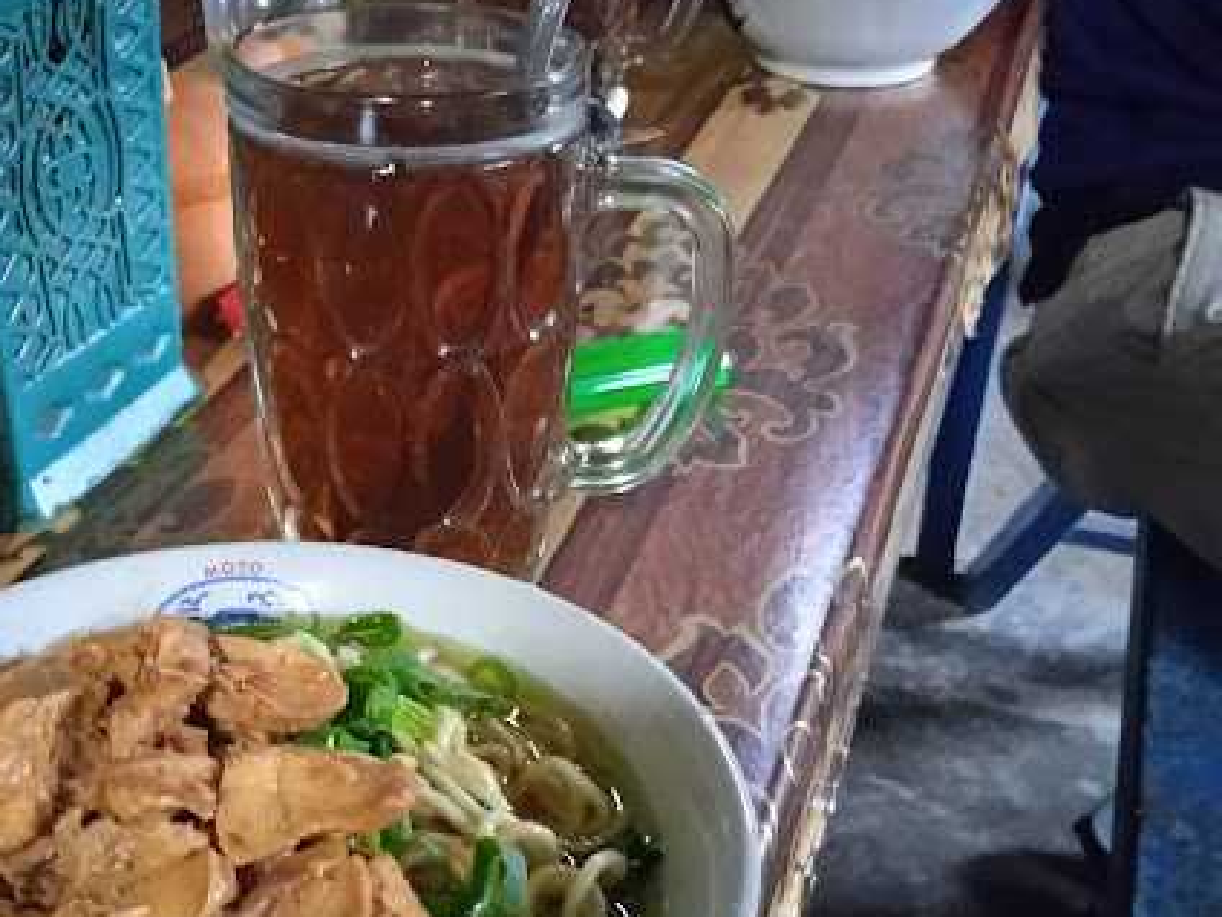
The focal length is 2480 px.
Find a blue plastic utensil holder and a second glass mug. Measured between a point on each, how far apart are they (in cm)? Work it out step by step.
Blue plastic utensil holder: pixel (38, 203), depth ~ 56.7 cm
Second glass mug: pixel (442, 275), depth ~ 54.9 cm
Gap in the image plane ~ 9.4 cm
Depth gap = 56.7 - 54.9 = 1.8 cm
Total distance = sqrt(gap in the image plane**2 + depth gap**2) = sqrt(9.4**2 + 1.8**2) = 9.6 cm
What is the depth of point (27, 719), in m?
0.451
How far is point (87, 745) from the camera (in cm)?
45.5
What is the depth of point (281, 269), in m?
0.561
